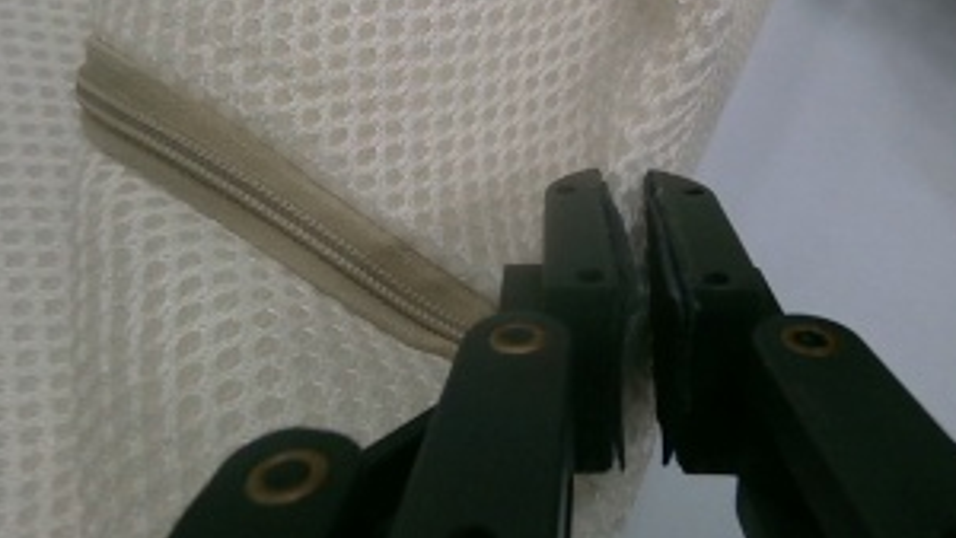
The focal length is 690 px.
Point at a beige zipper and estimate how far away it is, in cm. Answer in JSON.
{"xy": [266, 214], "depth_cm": 14.1}
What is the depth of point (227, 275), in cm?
12.8
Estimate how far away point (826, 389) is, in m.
0.064
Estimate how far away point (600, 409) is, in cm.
7.9
